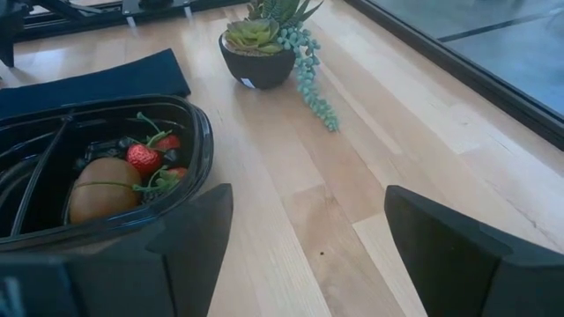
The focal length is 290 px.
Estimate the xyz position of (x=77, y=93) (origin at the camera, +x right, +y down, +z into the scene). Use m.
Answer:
(-0.257, -0.082, 0.359)

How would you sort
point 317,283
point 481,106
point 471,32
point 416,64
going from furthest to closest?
1. point 471,32
2. point 416,64
3. point 481,106
4. point 317,283

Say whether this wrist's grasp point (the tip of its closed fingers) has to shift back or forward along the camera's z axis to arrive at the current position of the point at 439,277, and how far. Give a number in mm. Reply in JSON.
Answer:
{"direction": "back", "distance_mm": 34}

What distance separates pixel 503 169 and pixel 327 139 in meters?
0.173

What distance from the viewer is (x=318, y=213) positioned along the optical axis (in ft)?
0.825

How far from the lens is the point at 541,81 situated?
58.40 inches

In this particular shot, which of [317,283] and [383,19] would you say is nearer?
[317,283]

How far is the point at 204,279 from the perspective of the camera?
0.294 feet

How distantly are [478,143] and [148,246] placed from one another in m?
0.335

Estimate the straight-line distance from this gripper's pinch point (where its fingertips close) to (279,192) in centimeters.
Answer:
16.0

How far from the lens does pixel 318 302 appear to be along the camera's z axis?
0.667 feet

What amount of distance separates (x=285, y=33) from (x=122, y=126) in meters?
0.205

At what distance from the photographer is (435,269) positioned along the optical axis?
7.6cm

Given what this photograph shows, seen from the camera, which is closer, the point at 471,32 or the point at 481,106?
the point at 481,106

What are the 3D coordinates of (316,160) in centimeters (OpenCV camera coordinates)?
(3.7, 0.2, 29.3)

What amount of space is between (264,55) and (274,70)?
24 mm

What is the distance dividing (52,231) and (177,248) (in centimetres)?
18.4

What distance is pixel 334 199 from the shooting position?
10.27 inches

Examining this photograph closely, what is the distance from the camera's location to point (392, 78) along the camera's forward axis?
382mm

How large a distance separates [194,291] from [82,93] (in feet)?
1.242

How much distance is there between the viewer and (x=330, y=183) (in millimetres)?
272

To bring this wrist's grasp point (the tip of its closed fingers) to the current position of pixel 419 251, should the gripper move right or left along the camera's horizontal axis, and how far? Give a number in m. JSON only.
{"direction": "right", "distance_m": 0.030}

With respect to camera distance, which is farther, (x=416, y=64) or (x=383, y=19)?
(x=383, y=19)

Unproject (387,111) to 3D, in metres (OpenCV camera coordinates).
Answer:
(0.126, -0.056, 0.339)

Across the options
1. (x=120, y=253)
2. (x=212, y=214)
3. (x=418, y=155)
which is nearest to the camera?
(x=120, y=253)

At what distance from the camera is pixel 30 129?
0.912 feet

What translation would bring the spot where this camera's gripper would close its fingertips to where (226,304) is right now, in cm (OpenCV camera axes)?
(-4.9, 8.6, 9.6)
